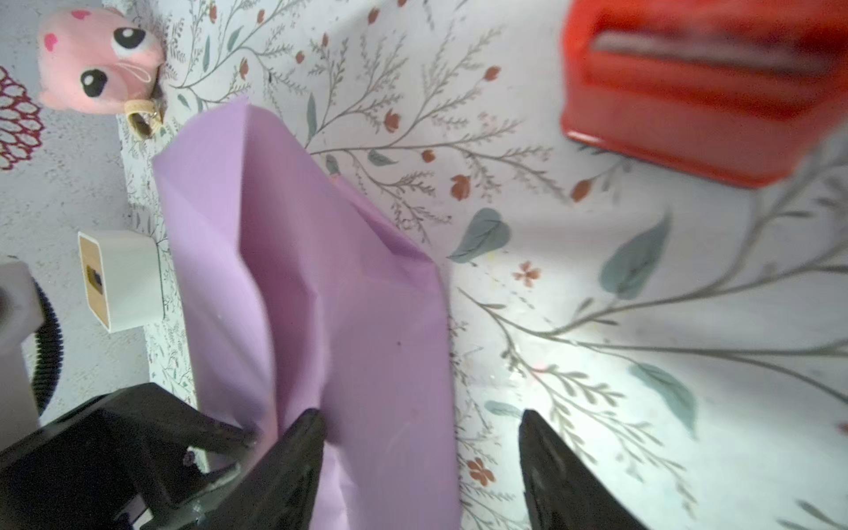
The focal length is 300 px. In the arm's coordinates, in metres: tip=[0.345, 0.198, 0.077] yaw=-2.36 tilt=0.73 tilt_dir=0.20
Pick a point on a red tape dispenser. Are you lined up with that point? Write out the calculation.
Red tape dispenser: pixel (708, 87)
Going straight down, the gripper lands at: (494, 358)
Gap right in the image ~ 0.062 m
Gap up in the image ~ 0.081 m
Image right, in the arm's axes = (cos(yaw), sin(yaw)) = (cos(-2.36), sin(-2.36)) = (-0.710, -0.704)
Image up, in the arm's axes = (-sin(yaw), cos(yaw)) = (0.704, -0.710)
Move = gap right * image right + gap up * image up = 0.062 * (-0.710, -0.704) + 0.081 * (0.704, -0.710) = (0.013, -0.101) m
Target = tip + move = (0.345, 0.198) + (0.013, -0.101) = (0.358, 0.097) m
Distance to move = sqrt(0.013**2 + (-0.101)**2) = 0.102 m
Lined up (within 0.02 m)? 0.102 >= 0.02, so no
